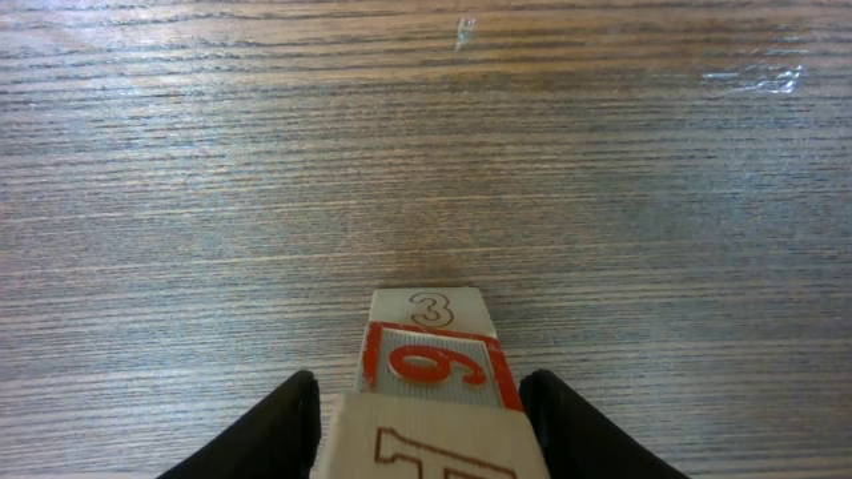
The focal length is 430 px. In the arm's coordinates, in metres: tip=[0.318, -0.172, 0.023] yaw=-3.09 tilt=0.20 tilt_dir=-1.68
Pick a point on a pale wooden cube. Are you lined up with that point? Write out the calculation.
Pale wooden cube: pixel (404, 438)
Spot straight below the gripper: (420, 323)
Gap right in the picture ~ -0.003 m
Gap up in the picture ~ 0.015 m (measured in the arm's xy plane; from this camera angle, the point appears below the landing spot)
Picture right, in the arm's axes = (cos(yaw), sin(yaw)) = (cos(-3.09), sin(-3.09)) = (-0.999, -0.052)
Picture up, in the arm's axes = (-sin(yaw), cos(yaw)) = (0.052, -0.999)
Move = gap right * picture right + gap up * picture up = -0.003 * (-0.999, -0.052) + 0.015 * (0.052, -0.999) = (0.004, -0.015) m
New position = tip + move = (0.318, -0.172) + (0.004, -0.015) = (0.322, -0.187) m
Distance to move = sqrt(0.004**2 + (-0.015)**2) = 0.016 m
Lined up (within 0.02 m)? 0.016 < 0.02, so yes
